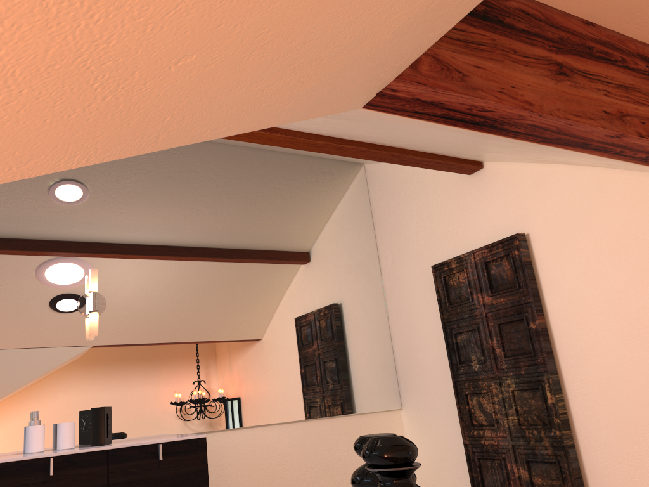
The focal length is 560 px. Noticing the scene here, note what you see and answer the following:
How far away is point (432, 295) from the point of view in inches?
129

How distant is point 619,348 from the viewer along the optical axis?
2274 millimetres

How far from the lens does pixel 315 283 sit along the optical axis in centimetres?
344

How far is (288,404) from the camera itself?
314 cm

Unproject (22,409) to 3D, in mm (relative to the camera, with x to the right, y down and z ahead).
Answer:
(-1349, 643, 2509)

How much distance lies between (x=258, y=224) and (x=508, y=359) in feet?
5.27

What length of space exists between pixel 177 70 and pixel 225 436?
2665mm

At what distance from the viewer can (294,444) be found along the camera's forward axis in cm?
311

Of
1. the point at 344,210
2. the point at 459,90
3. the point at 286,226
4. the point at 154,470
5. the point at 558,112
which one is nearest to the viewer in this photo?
the point at 459,90

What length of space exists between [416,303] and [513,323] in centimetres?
80

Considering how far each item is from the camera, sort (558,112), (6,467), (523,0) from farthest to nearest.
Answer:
1. (6,467)
2. (523,0)
3. (558,112)

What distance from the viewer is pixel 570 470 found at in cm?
240

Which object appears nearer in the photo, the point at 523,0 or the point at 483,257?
the point at 523,0

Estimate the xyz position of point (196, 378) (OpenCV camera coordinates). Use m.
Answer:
(-0.66, 0.59, 2.92)

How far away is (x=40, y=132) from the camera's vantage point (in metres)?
0.49

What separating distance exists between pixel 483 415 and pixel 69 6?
280 centimetres

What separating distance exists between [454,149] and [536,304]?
802 millimetres

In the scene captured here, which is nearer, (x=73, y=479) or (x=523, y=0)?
(x=523, y=0)

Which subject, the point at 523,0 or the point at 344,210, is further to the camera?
the point at 344,210

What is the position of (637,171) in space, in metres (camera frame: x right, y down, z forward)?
(1.25, -0.38, 2.23)

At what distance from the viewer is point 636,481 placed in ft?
7.28

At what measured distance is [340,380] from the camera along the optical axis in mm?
3332

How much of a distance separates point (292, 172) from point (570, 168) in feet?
5.65
